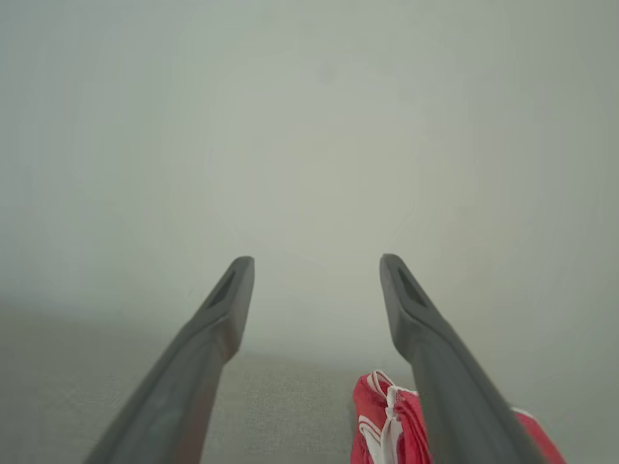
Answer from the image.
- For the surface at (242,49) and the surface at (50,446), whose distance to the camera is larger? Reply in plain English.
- the surface at (242,49)
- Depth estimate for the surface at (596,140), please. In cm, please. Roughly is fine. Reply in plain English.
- Roughly 43 cm from the viewpoint.
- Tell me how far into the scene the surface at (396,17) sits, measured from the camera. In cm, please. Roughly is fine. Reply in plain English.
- It's 42 cm away.
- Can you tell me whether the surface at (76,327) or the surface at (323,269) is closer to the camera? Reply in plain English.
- The surface at (76,327) sits closer.
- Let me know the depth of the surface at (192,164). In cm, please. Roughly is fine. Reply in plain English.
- Roughly 49 cm from the viewpoint.
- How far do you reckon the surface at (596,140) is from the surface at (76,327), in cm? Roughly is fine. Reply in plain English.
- Around 73 cm.
